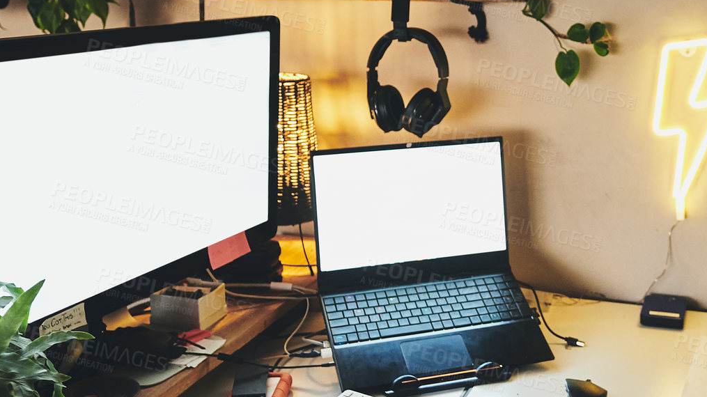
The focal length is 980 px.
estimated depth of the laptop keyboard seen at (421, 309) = 1558 millimeters
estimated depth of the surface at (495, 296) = 1615 millimeters
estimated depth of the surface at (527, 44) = 1745 millimeters
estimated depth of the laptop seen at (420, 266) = 1665 millimeters
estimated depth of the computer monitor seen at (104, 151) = 1285 millimeters
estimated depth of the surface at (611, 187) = 1746 millimeters
